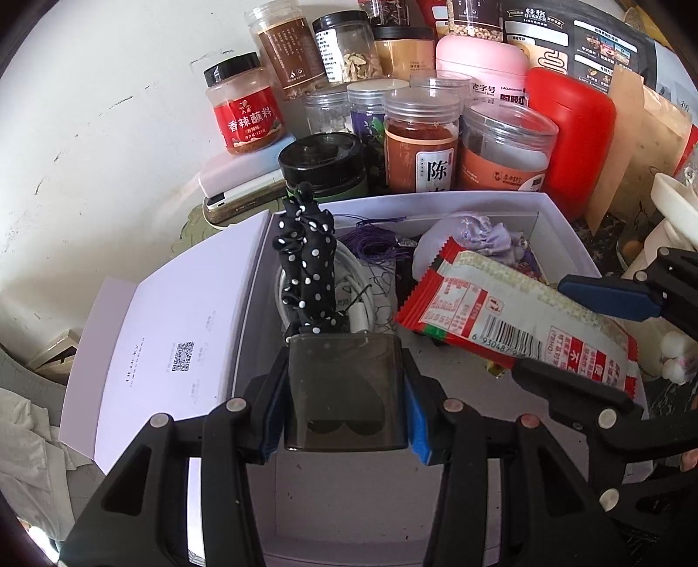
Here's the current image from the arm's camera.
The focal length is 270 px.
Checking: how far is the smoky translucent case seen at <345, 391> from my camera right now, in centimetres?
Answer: about 8.7 centimeters
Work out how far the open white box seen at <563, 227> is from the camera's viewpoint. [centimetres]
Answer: about 14.9 centimeters
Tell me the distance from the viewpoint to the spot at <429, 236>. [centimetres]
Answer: about 16.4 centimeters
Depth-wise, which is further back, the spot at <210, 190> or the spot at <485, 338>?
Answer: the spot at <210, 190>
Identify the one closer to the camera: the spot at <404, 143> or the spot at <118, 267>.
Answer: the spot at <404, 143>
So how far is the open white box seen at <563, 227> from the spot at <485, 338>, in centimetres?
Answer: about 13.4 centimeters
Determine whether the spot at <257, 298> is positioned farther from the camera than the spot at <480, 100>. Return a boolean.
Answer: false
